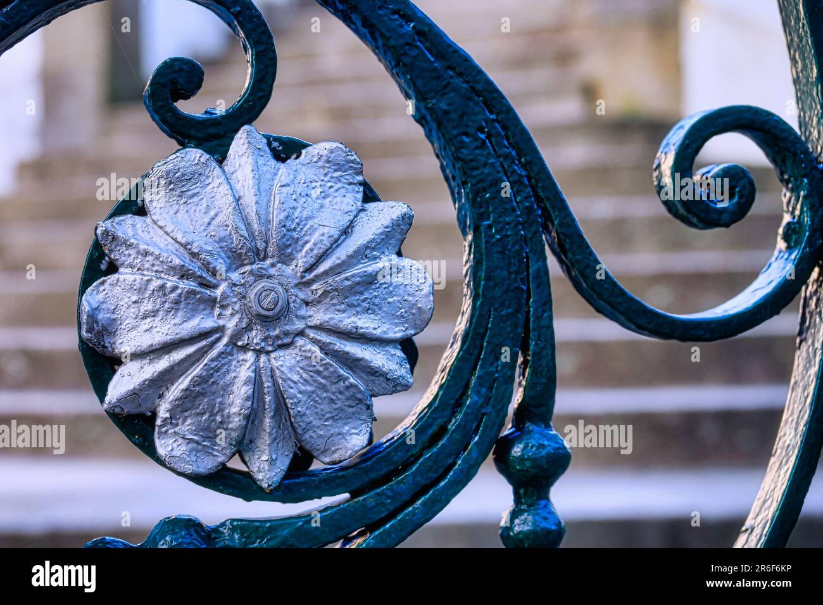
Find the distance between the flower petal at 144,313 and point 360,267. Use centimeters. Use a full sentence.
The distance from the flower petal at 144,313 to point 360,267 is 6.3 cm.
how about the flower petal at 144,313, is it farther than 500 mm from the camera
No.
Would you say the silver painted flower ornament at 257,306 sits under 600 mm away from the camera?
Yes.
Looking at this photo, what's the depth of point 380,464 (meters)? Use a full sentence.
The distance from the camera to point 380,464 is 0.337 m.
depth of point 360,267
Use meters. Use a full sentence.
Point 360,267 lies at roughly 0.337 m from the camera.
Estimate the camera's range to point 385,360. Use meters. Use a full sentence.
Point 385,360 has a depth from the camera of 0.337 m.
